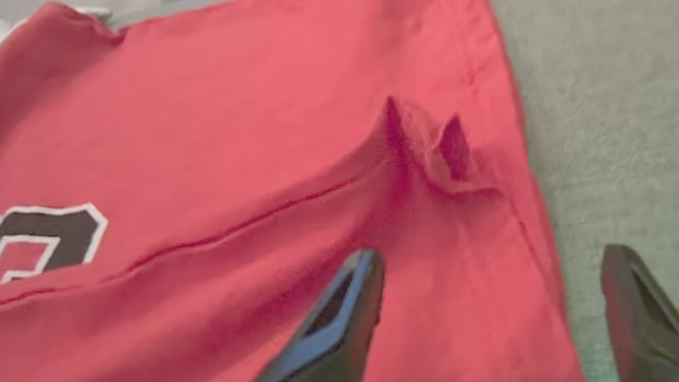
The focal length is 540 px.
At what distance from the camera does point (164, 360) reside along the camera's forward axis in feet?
0.473

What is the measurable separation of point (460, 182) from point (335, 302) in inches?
2.41

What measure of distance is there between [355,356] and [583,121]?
0.375 feet

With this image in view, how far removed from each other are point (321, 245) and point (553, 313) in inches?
2.38

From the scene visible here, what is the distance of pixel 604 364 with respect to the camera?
112mm

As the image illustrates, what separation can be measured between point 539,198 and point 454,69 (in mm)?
70

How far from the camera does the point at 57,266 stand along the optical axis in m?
0.195

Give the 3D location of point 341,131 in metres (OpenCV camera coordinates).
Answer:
(0.001, -0.020, 0.189)

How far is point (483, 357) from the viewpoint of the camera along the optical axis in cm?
11.3

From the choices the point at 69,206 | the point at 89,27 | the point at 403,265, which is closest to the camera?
the point at 403,265

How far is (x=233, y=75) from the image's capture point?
0.242 meters

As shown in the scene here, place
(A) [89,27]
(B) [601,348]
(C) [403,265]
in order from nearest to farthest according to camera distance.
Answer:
1. (B) [601,348]
2. (C) [403,265]
3. (A) [89,27]

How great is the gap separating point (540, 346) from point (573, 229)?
41 millimetres

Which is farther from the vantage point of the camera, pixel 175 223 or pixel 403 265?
pixel 175 223

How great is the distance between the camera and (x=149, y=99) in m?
0.250

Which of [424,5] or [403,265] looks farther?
[424,5]

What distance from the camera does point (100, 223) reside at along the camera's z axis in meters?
0.201

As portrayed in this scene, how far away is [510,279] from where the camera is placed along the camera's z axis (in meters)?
0.125

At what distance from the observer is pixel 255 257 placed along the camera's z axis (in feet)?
0.491

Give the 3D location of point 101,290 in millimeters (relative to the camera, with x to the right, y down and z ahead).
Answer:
(-64, 28, 168)

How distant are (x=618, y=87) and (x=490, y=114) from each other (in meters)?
0.047

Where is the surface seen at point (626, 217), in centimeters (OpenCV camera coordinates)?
(7.7, 0.7, 13.3)

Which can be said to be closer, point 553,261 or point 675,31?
point 553,261
